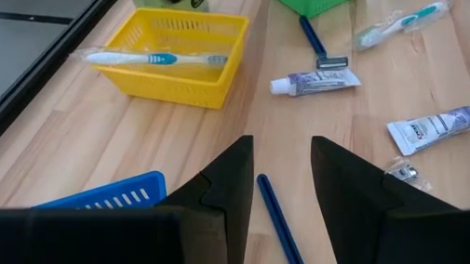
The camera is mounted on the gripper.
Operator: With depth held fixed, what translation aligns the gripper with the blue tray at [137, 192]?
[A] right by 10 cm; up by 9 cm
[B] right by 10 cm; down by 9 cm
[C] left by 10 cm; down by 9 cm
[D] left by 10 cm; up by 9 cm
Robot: [C] left by 10 cm; down by 9 cm
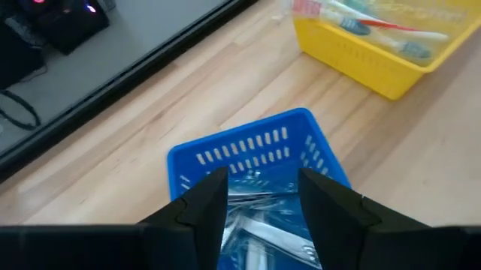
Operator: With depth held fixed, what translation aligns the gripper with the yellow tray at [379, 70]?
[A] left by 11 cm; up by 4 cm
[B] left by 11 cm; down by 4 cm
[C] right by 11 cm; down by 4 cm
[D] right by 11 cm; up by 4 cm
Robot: [D] right by 11 cm; up by 4 cm
